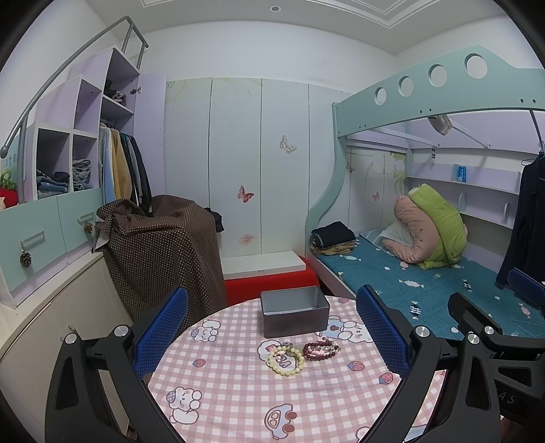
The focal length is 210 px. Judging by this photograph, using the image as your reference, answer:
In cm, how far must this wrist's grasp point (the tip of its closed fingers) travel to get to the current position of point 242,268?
142.2

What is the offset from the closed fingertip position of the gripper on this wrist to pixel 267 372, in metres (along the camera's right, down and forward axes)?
(-0.012, 0.233, 0.196)

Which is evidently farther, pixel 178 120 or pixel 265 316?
pixel 178 120

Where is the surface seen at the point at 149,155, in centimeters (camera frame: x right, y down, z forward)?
(-93.1, -54.2, 131.8)

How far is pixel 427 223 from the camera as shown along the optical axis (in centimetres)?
122.6

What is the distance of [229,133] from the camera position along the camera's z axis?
1.49 m

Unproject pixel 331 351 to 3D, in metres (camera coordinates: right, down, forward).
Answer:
(0.116, 0.251, 0.364)

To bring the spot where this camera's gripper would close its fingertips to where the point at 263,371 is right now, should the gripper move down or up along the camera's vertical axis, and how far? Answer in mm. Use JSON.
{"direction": "down", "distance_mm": 233}

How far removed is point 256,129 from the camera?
153.2 centimetres

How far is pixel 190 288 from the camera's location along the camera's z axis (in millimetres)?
868

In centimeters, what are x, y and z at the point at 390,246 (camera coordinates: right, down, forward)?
(94.4, 14.8, 152.1)

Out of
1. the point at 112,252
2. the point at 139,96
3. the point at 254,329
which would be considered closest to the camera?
the point at 254,329

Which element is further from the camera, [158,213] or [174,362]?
[158,213]

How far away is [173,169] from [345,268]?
1454 millimetres

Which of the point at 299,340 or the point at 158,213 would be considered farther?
the point at 158,213

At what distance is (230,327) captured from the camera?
17.95 inches

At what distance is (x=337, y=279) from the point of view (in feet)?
4.22

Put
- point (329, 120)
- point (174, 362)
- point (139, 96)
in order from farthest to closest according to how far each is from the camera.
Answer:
point (329, 120)
point (139, 96)
point (174, 362)

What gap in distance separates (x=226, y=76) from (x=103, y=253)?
1.56 meters

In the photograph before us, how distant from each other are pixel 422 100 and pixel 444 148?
3.563ft

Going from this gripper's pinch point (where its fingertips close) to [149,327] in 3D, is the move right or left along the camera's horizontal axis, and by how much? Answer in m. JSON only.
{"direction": "left", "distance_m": 0.051}

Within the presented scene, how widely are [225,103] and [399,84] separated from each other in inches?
49.31

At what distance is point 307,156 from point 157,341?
5.740ft

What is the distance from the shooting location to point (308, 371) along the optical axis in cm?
32.3

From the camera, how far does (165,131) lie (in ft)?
4.47

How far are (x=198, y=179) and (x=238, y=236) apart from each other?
560 mm

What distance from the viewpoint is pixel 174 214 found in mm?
1141
